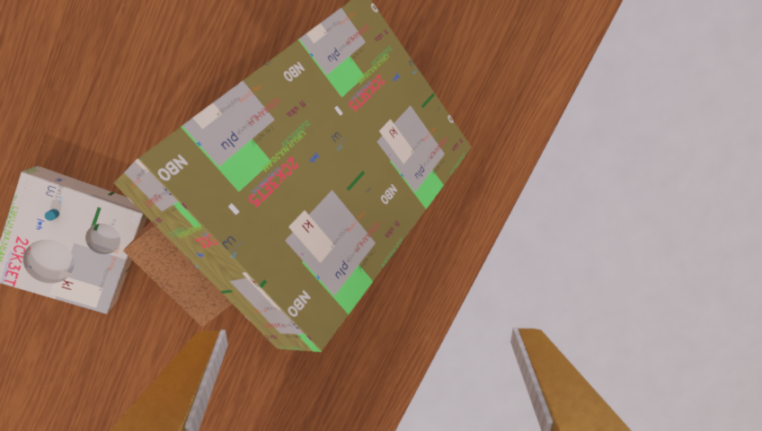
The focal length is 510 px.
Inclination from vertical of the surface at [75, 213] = 90°
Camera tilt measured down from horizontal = 72°
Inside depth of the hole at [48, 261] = 6 mm
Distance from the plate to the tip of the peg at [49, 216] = 6 mm
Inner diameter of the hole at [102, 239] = 20 mm
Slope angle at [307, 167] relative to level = 38°
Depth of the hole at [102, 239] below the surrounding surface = 8 mm
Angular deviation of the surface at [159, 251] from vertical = 90°
